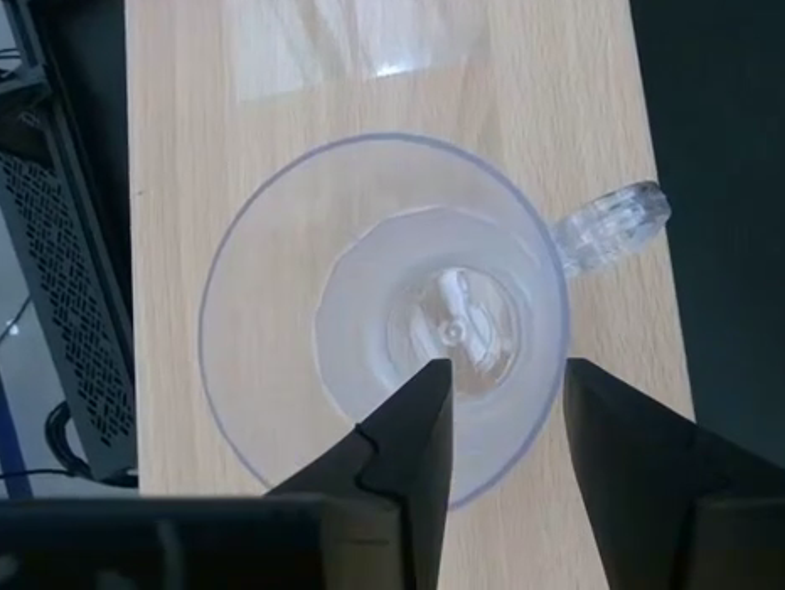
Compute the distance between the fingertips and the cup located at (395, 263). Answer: 0.088 metres from the fingertips.
